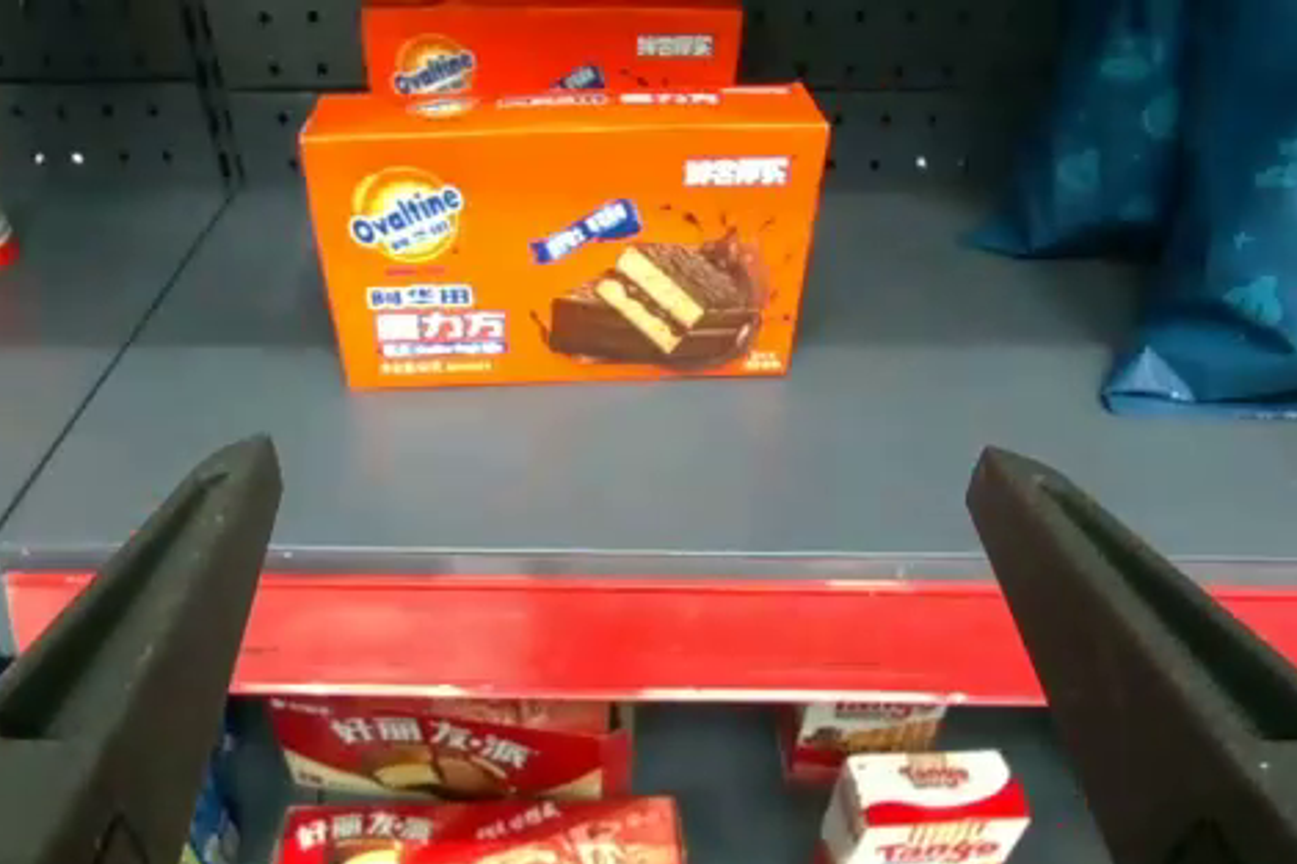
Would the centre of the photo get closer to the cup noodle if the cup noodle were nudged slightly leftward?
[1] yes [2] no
[1] yes

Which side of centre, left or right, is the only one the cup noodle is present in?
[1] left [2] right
[2] right

